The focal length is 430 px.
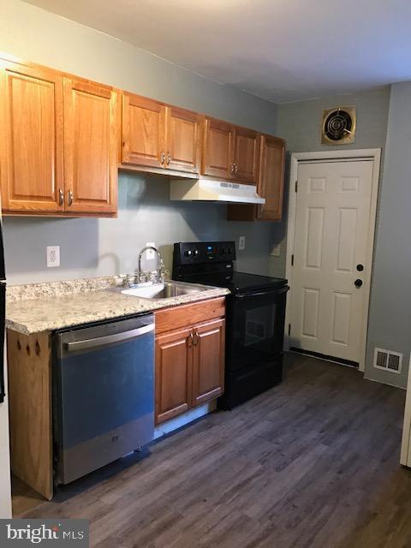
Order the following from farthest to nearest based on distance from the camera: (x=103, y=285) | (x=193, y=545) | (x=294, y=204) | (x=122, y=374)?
(x=294, y=204) → (x=103, y=285) → (x=122, y=374) → (x=193, y=545)

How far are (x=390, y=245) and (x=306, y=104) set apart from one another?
1.64 m

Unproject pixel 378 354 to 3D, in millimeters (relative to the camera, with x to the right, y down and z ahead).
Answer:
(1553, 729, 3904)

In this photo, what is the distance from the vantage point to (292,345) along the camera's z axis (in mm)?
4711

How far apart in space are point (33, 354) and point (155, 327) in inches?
28.3

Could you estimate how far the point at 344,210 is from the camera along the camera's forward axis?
13.8ft

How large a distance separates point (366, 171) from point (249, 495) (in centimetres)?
302

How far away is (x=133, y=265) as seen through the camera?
3.23 m

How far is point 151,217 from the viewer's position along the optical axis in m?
3.33

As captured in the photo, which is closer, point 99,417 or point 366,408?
point 99,417

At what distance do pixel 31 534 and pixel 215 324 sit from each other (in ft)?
5.41

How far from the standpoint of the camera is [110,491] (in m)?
2.27

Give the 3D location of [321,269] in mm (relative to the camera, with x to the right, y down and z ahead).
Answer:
(1184, -48, 4426)

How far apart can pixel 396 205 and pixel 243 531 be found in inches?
113

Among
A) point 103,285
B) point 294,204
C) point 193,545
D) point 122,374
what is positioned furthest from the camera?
point 294,204

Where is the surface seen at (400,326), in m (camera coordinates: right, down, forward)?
(1.69, 0.46, 3.77)

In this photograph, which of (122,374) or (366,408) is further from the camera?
(366,408)

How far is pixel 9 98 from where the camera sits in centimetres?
210

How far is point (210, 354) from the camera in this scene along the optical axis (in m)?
3.05

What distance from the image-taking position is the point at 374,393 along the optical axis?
3.67m

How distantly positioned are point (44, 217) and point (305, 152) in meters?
2.79

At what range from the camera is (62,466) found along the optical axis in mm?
2145

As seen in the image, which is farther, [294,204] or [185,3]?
[294,204]
